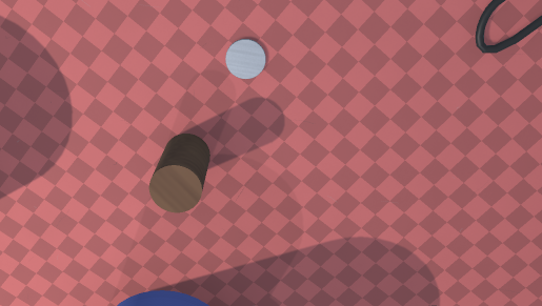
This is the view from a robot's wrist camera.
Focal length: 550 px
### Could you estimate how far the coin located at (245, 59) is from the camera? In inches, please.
10.9 inches

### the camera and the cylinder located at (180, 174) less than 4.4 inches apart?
no

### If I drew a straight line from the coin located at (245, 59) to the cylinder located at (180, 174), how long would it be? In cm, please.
6.8 centimeters

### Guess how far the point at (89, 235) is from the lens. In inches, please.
12.5 inches

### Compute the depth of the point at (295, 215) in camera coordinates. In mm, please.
313 millimeters

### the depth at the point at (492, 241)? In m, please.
0.321 meters

